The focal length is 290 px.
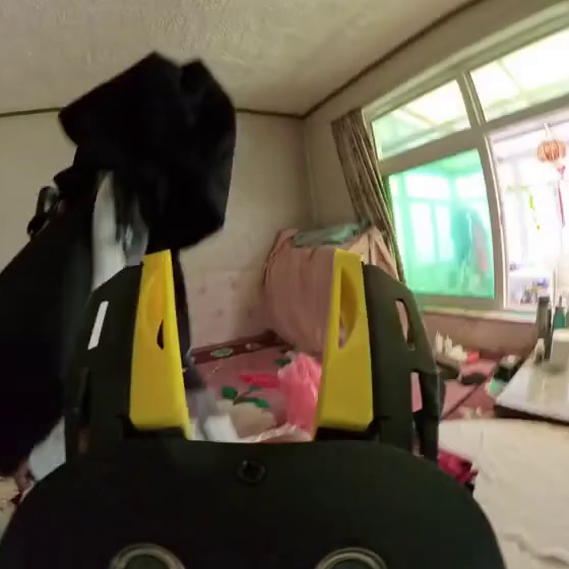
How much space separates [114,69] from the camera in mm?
1242

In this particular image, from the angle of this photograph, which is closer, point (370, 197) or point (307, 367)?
point (307, 367)

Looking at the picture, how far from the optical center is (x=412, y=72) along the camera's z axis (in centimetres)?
138.1

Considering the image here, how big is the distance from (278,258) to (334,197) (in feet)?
2.203

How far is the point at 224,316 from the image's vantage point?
226.3 cm

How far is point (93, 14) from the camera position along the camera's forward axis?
758mm

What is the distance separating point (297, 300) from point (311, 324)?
229mm

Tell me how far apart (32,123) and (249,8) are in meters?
1.850

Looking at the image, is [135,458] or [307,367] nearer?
[135,458]

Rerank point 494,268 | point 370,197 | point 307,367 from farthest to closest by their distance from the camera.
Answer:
point 370,197 > point 494,268 > point 307,367

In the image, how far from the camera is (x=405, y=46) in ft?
4.390

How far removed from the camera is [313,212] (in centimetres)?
250.9

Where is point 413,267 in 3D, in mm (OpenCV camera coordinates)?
(875, -98, 1848)

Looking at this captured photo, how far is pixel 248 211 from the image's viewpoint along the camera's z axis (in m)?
2.275

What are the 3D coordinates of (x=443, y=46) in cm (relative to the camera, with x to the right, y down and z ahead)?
(97.6, -130.6, 113.8)

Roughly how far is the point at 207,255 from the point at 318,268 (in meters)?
0.884

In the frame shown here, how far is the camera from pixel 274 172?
234.4 cm

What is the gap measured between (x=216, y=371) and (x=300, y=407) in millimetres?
875

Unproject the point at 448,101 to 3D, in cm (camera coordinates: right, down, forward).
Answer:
(104.4, -106.5, 136.4)

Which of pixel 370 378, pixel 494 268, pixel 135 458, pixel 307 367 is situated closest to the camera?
pixel 135 458

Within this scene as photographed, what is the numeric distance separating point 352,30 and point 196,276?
2.014m

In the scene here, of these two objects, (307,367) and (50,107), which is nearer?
(307,367)

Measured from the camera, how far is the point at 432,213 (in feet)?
5.479
